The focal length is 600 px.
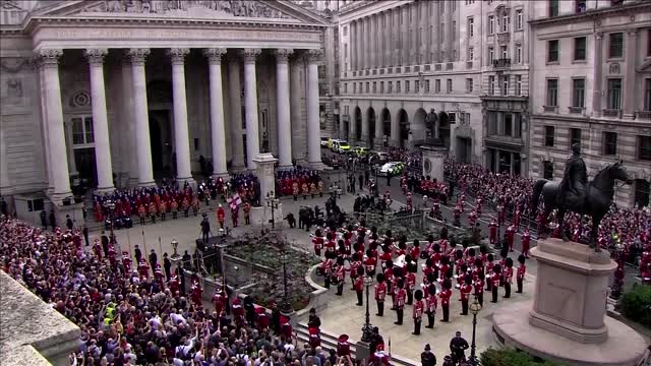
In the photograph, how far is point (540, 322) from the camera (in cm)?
1778

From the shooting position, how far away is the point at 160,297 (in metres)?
19.8

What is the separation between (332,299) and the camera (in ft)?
78.0

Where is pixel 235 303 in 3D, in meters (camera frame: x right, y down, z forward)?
(-3.01, 4.03, 20.23)

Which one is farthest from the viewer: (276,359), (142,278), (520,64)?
(520,64)

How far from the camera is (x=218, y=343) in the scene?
640 inches

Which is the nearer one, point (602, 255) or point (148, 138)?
point (602, 255)

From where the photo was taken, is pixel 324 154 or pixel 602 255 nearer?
pixel 602 255

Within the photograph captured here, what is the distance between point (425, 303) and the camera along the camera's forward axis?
820 inches

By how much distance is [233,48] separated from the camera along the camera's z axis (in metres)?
45.4

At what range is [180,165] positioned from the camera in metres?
43.5

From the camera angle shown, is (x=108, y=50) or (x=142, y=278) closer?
(x=142, y=278)

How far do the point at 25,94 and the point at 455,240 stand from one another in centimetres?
3229

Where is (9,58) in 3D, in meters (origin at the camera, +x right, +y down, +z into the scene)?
(-22.06, -8.70, 42.22)

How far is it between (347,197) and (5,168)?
24.4 metres

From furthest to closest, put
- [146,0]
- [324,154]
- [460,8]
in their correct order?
[324,154] > [460,8] > [146,0]

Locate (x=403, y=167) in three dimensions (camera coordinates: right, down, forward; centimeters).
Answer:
(719, -146, 5588)

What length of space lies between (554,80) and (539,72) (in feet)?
5.75

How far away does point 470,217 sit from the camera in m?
32.7

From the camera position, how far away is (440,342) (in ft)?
64.3

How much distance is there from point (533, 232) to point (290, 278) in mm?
17013

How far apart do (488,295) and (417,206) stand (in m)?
14.9

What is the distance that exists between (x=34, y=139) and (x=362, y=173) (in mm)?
27384
